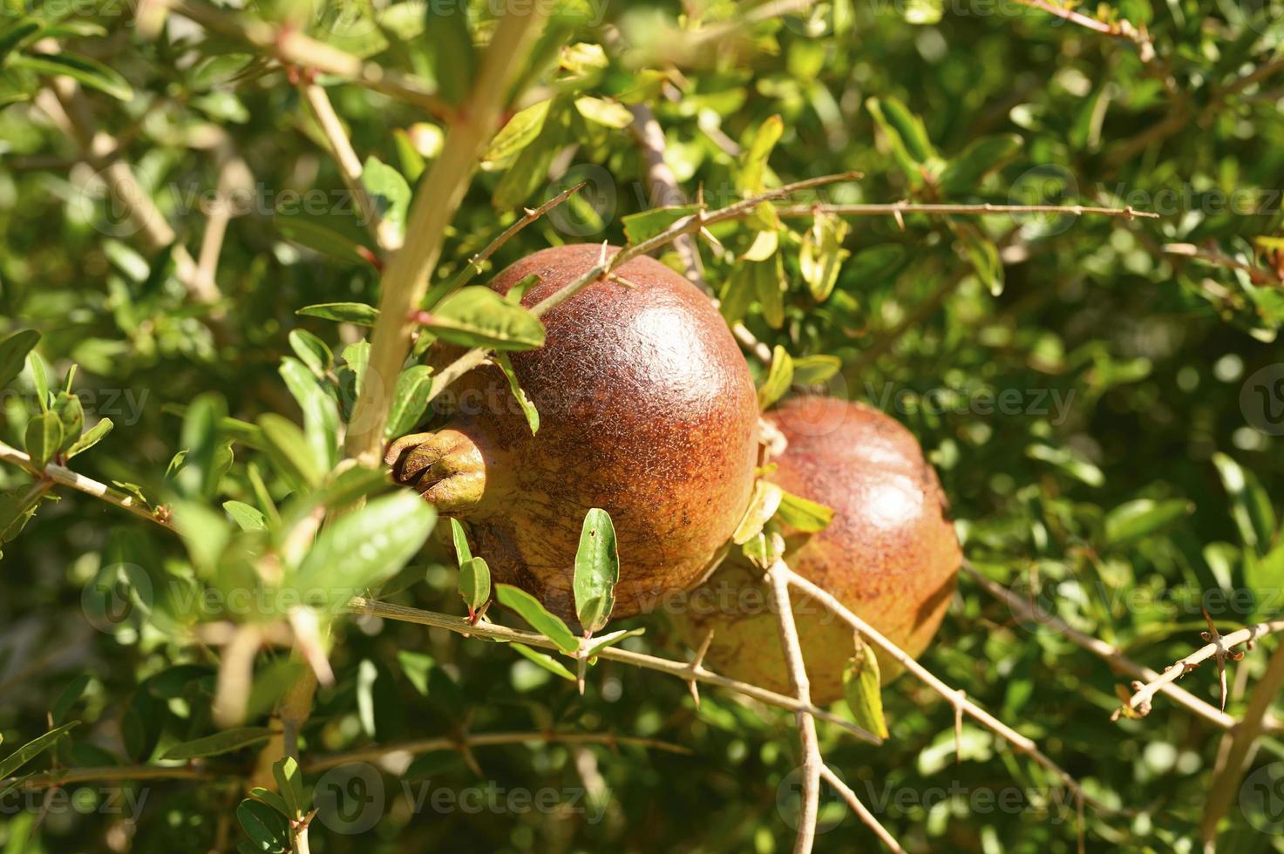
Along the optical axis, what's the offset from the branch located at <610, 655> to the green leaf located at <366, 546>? Roughly -8.5 cm.
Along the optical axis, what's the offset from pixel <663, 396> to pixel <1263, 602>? Roughly 10.9 cm.
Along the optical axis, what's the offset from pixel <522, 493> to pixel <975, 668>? Roughly 13.6 cm.
